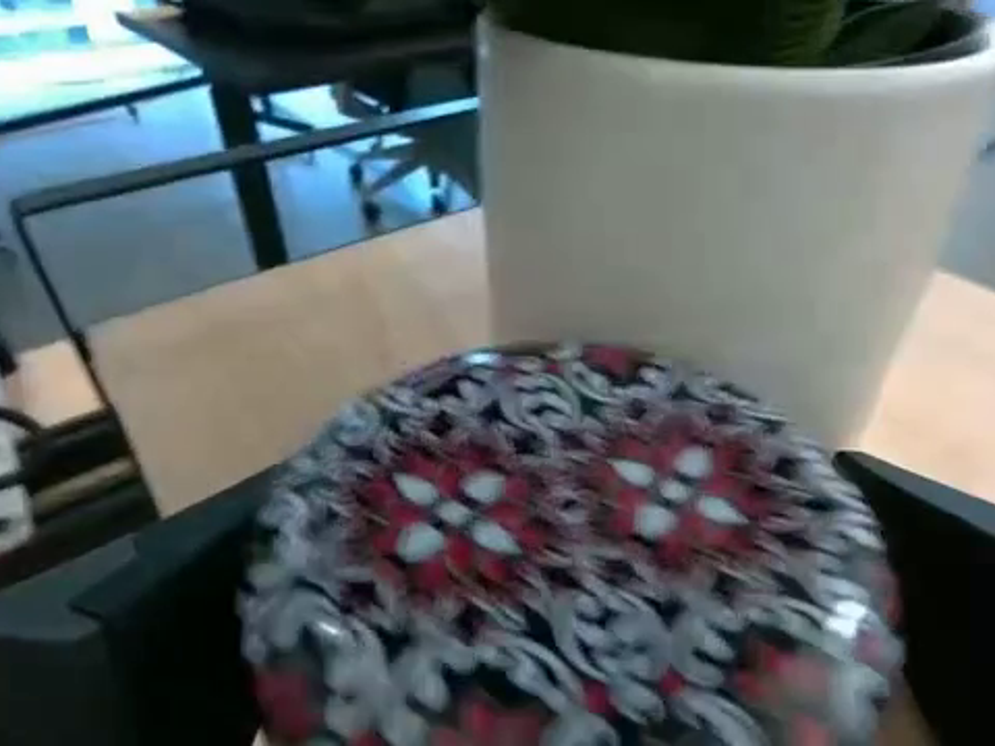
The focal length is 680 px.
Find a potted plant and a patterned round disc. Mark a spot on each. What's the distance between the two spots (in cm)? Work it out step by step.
Potted plant: pixel (730, 137), depth: about 7.9 cm
Patterned round disc: pixel (569, 566), depth: about 6.6 cm
Gap in the image plane: about 5.1 cm
Depth gap = 7.9 - 6.6 = 1.3 cm
Straight-line distance = sqrt(gap in the image plane^2 + depth gap^2) = sqrt(5.1^2 + 1.3^2) = 5.3 cm
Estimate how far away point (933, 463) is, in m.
0.12
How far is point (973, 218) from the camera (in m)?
2.41
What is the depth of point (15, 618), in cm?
5.7
